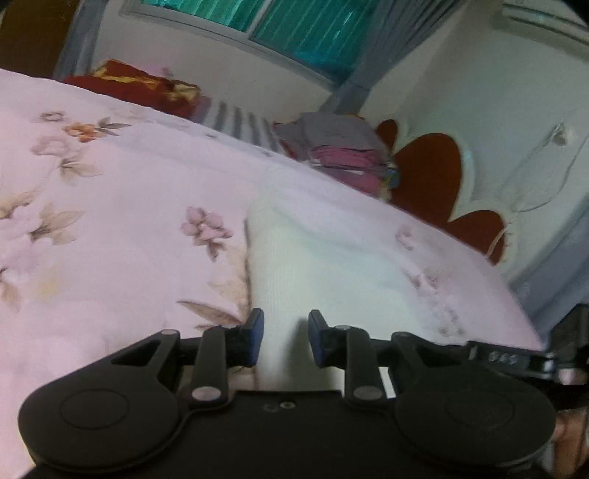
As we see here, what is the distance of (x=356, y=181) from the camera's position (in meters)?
1.304

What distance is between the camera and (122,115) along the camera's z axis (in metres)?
0.299

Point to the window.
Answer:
(294,26)

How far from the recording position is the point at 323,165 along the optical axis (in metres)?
1.284

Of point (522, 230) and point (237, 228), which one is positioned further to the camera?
point (522, 230)

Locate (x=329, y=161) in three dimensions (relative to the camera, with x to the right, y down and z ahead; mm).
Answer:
(195, -444, 1288)

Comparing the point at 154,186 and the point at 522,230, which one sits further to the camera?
the point at 522,230

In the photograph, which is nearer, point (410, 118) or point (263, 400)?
point (263, 400)

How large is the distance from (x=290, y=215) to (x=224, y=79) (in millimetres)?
1577

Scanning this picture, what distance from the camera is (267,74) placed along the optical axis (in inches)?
58.58

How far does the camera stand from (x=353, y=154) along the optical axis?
51.63 inches

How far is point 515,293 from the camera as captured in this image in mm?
794

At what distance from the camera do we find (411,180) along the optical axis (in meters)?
1.430

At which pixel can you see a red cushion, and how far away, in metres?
(133, 85), 0.829 metres

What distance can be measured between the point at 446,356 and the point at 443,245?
668 mm

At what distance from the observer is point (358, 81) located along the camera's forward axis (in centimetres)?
154.6

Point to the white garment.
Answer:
(294,254)

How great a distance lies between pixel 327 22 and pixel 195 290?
196.1 cm

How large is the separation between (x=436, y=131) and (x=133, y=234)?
1636 mm

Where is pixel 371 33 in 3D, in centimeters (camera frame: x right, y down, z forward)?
(52.8, -141.6, 130.6)
